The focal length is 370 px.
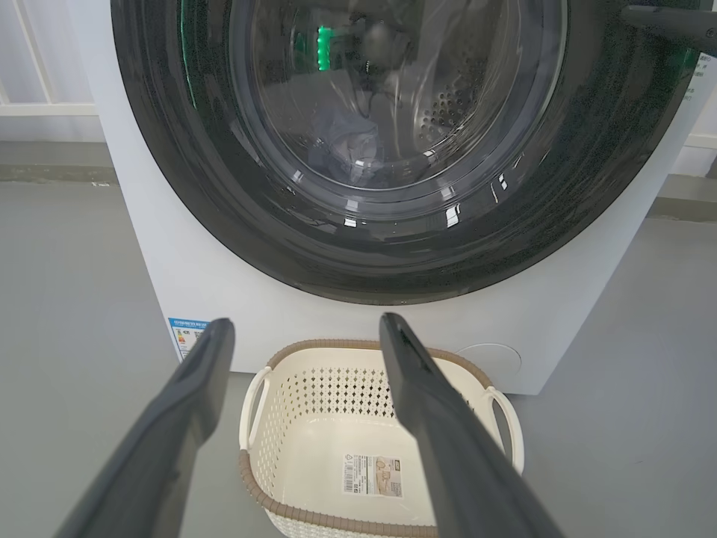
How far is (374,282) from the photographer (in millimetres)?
402

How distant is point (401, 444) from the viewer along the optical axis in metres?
0.504

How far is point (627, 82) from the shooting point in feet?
0.948

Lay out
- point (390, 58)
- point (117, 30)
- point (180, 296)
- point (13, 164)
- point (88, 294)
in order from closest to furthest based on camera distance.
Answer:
point (117, 30) < point (390, 58) < point (180, 296) < point (88, 294) < point (13, 164)

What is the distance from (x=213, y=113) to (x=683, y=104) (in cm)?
41.3

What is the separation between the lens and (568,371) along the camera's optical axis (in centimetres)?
64.1

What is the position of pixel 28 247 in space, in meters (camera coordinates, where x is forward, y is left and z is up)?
(0.799, 0.816, 0.051)

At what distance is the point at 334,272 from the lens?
0.397 m

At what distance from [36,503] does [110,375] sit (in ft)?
0.632

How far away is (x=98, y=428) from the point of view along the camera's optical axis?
47.7 centimetres

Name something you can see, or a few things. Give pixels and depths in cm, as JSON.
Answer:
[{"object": "door", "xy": [199, 187], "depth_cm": 34.7}, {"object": "clothes", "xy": [344, 142], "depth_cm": 37.2}]

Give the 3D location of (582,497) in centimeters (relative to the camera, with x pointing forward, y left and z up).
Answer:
(47.5, -27.5, -28.2)

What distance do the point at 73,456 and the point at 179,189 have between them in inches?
15.77

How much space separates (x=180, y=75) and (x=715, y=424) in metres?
0.843

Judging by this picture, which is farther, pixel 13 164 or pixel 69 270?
pixel 13 164

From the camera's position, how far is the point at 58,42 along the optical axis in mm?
866

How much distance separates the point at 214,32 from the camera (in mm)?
291
